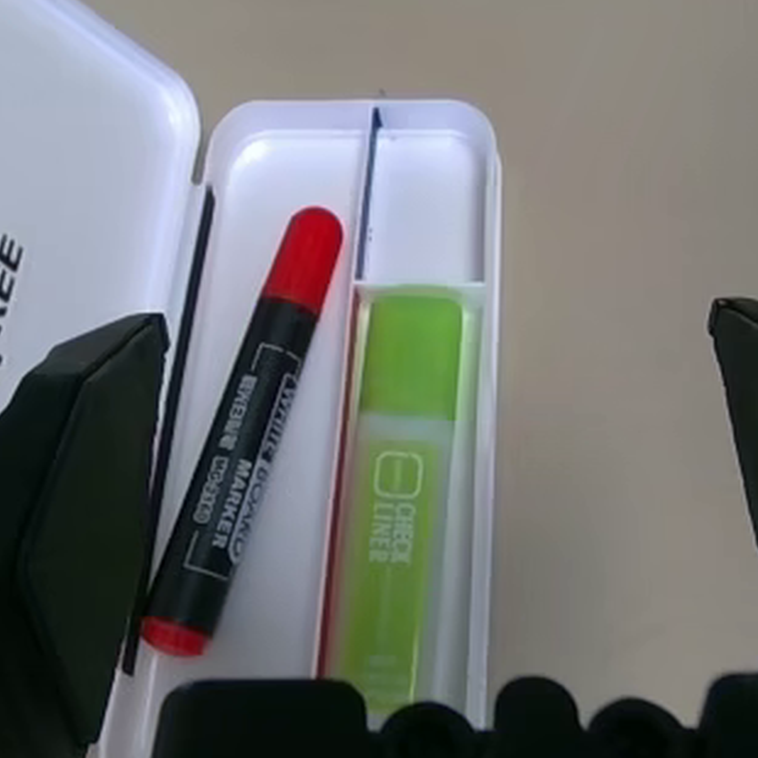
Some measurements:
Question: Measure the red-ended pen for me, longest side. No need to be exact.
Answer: Approximately 12 cm

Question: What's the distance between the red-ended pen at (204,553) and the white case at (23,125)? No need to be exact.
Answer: Approximately 12 cm

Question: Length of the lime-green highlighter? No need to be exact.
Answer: Approximately 11 cm

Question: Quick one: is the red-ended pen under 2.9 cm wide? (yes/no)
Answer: Yes

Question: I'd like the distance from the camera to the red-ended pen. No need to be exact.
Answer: Approximately 23 cm

